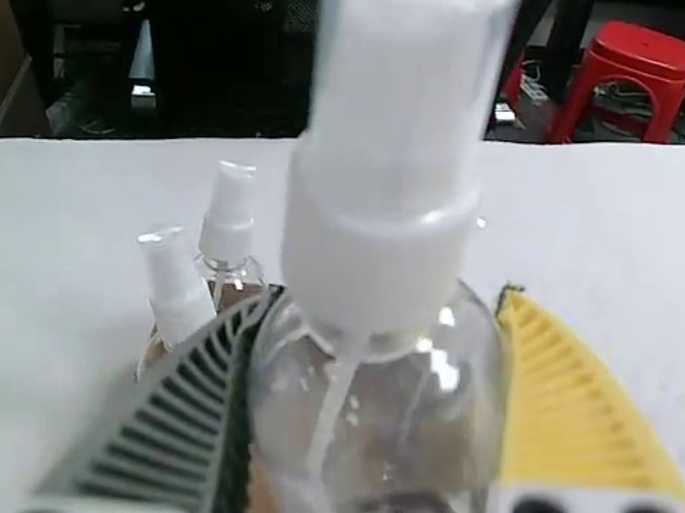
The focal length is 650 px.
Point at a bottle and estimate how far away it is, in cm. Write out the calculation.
Location: (228, 265)
Endpoints: (200, 237), (253, 232)
Span in the image = sqrt((253 - 200)**2 + (237 - 232)**2) = 53 px
Real span ~ 2.1 cm
Distance = focal length * real span / span in the image = 650 * 2.1 / 53 = 25.8 cm
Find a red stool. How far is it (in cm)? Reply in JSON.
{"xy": [661, 75], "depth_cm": 144.3}
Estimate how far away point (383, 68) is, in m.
0.069
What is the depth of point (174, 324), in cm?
22.5
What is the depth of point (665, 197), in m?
0.511
